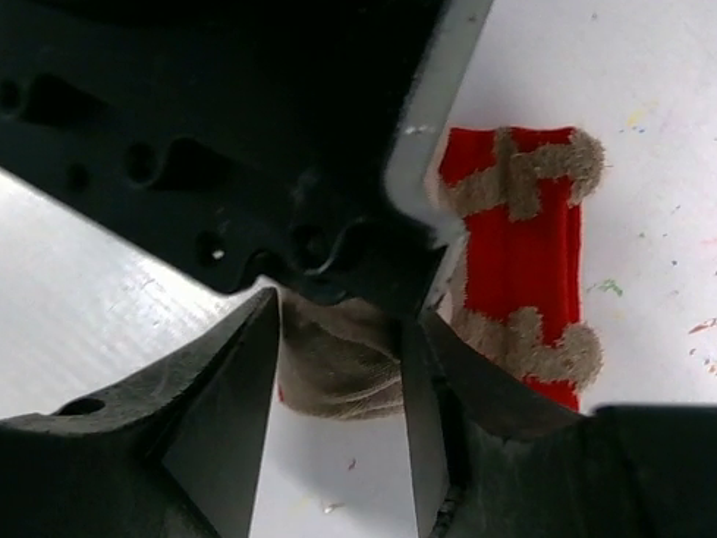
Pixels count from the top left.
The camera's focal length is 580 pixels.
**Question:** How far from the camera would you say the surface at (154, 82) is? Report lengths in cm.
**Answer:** 5.9

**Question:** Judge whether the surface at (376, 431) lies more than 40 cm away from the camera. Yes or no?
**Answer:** No.

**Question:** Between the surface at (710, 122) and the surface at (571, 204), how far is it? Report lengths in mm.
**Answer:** 60

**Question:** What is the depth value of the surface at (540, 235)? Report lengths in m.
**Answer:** 0.152

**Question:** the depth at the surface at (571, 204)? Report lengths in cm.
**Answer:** 14.8

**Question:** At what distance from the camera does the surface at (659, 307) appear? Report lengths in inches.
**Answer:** 6.8

